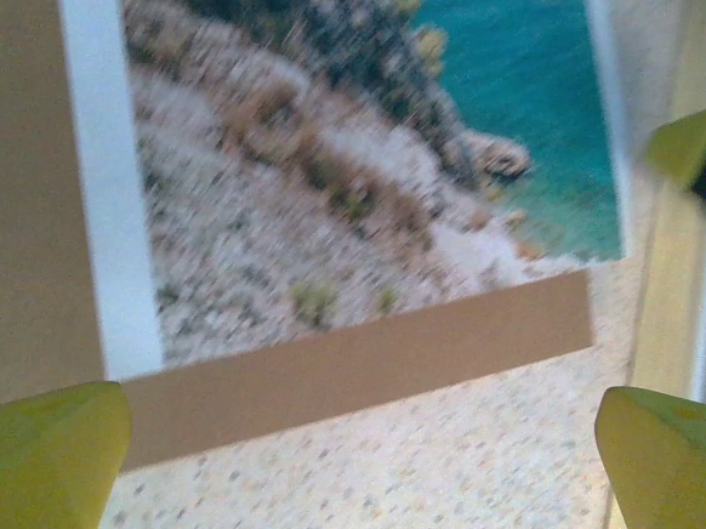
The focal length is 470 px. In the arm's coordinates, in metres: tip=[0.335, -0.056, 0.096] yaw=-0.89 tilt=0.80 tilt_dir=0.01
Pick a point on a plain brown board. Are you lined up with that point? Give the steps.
Plain brown board: pixel (32, 325)
Where the gripper would land if it went straight down: (232, 360)
Offset right in the picture ≈ -0.060 m
Offset up in the picture ≈ 0.014 m
Picture right, in the arm's axes = (cos(yaw), sin(yaw)) = (cos(-0.89), sin(-0.89)) = (0.629, -0.777)
Picture up, in the arm's axes = (-sin(yaw), cos(yaw)) = (0.777, 0.629)
Move = offset right · picture right + offset up · picture up = -0.060 · (0.629, -0.777) + 0.014 · (0.777, 0.629) = (-0.027, 0.055) m
Target = tip + move = (0.335, -0.056) + (-0.027, 0.055) = (0.308, -0.001) m
Length of the move = √((-0.027)² + 0.055²) = 0.061 m
Lined up (within 0.02 m)? 0.061 ≥ 0.02, so no
